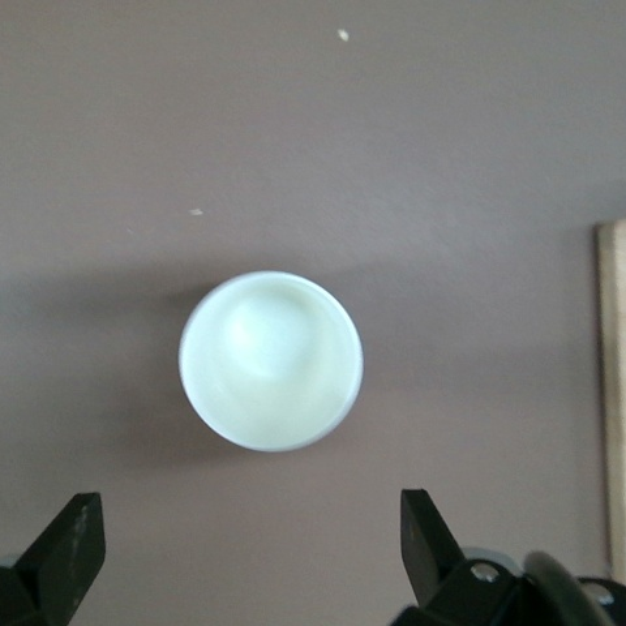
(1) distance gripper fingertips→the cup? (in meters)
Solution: It measures 0.111 meters.
